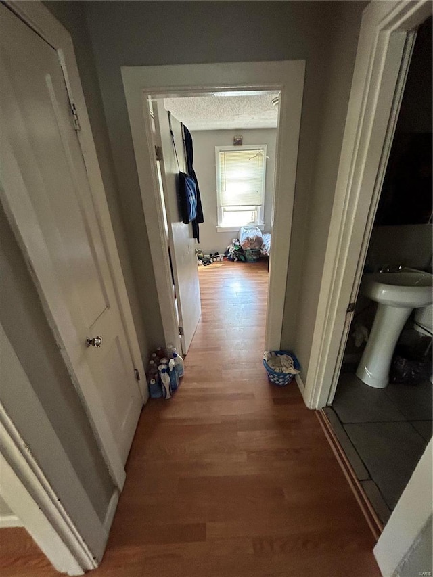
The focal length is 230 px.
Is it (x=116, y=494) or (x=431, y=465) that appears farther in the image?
(x=116, y=494)

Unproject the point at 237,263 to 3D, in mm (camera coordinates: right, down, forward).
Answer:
(408, -495, 4578)

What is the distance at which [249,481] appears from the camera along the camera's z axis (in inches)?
48.8

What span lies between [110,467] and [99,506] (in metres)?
0.14

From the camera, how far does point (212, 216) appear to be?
4766 millimetres

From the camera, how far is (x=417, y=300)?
1379 millimetres

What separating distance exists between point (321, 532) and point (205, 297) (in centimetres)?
248

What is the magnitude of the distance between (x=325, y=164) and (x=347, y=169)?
0.25m

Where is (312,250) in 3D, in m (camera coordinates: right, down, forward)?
(0.62, -0.24, 1.48)

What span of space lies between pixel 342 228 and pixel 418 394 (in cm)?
144

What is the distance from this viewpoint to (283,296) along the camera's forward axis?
1739 millimetres

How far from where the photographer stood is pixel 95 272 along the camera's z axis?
1123 mm

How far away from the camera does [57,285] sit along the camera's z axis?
0.82m

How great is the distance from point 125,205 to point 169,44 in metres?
0.83

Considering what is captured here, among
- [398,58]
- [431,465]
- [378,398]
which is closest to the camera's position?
[431,465]

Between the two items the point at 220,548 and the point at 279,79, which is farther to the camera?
the point at 279,79

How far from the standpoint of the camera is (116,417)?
1.25 metres

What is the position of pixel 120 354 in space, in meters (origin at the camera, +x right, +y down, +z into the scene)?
(-0.56, 0.38, 1.34)

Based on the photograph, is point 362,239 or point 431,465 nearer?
point 431,465

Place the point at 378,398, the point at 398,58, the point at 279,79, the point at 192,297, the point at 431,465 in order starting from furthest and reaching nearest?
the point at 192,297
the point at 378,398
the point at 279,79
the point at 398,58
the point at 431,465

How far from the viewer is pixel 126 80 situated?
1207 mm

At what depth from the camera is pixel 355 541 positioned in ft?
3.35

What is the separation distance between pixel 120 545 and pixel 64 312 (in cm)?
109
